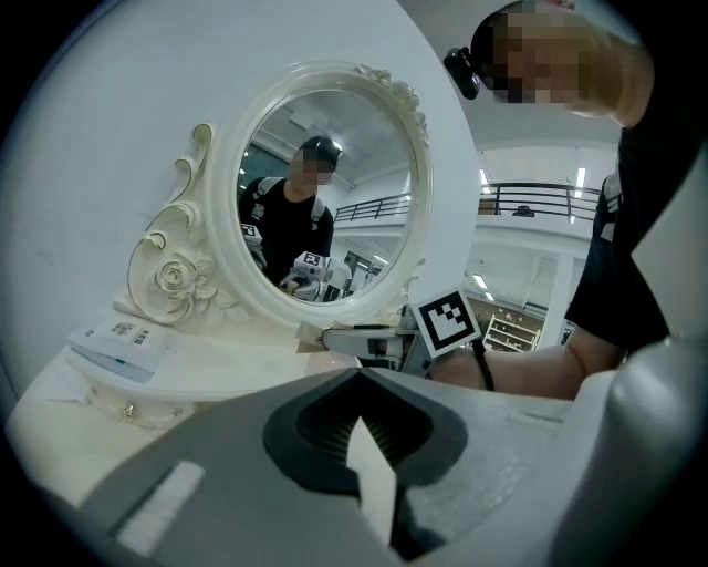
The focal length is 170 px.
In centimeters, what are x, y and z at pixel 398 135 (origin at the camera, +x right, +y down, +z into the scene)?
(12.6, -44.2, 38.8)

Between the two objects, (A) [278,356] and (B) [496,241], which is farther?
(B) [496,241]

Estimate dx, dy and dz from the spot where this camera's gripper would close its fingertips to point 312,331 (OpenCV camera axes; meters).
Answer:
(-0.070, 0.013, 0.119)

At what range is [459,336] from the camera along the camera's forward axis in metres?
0.159

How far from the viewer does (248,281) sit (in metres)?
0.238

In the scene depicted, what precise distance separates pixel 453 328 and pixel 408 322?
0.053 m

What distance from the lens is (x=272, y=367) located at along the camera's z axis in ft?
0.788

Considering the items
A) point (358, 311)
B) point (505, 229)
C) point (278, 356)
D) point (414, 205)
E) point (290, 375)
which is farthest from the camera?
point (505, 229)

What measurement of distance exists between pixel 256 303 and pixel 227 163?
0.225 metres

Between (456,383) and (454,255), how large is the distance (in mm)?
683

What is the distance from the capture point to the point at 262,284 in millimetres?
254

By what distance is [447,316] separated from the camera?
167mm

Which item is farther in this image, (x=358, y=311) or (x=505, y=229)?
(x=505, y=229)

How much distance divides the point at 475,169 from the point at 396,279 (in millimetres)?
951

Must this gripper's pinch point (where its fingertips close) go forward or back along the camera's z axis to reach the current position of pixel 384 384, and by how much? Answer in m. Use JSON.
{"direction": "back", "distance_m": 0.028}

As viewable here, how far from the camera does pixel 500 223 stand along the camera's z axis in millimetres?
2038

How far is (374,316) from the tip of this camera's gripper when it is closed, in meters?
0.330

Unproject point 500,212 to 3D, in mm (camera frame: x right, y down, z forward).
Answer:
(2576, -1304, 2284)

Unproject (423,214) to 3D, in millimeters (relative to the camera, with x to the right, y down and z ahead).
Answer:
(207, -219, 472)

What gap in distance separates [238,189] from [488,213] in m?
3.540

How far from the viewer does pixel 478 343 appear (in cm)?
17.2

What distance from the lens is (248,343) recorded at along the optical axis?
263mm

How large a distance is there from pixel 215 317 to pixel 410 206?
564 millimetres

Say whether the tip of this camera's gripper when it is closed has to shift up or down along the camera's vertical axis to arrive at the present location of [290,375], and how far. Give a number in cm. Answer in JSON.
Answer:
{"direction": "down", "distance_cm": 9.1}

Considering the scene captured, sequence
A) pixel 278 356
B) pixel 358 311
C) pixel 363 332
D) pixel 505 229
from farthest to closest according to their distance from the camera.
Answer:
pixel 505 229
pixel 358 311
pixel 278 356
pixel 363 332

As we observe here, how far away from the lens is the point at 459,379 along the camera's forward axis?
0.573ft
